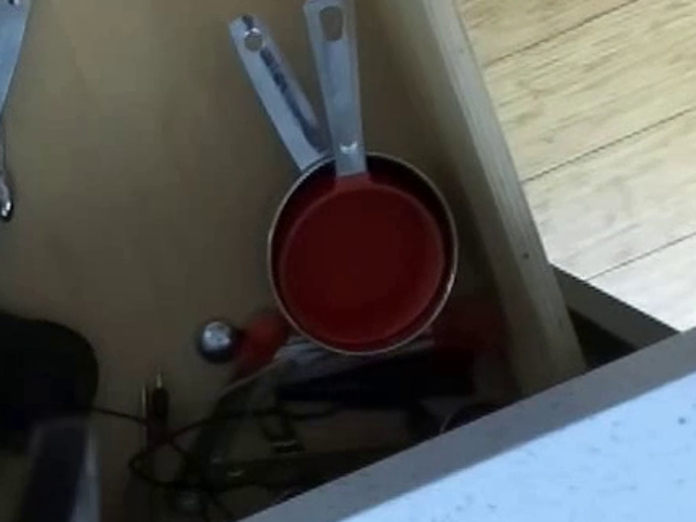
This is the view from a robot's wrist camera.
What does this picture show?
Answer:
It shows an open wooden drawer holding nested red measuring cups with metal handles, along with cords and other clutter.
in the picture how much farther away the spot at (539, 23) is than the pulled-out wooden drawer at (117, 49)
Tell me briefly.
Answer:
Around 96.1 centimetres deeper.
Estimate the distance from the camera to the spot at (678, 55). Tell me briefly.
Answer:
Somewhere near 155.7 centimetres.
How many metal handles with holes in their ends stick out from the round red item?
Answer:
Two handles.
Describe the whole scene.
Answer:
The view looks down into an open wooden drawer, where nested red measuring cups with metal handles sit near the right side. Below them is a dim jumble of dark cords, a shiny round metal piece and other small items. A pale wood floor shows at the upper right, and a light-coloured surface crosses the lower right corner.
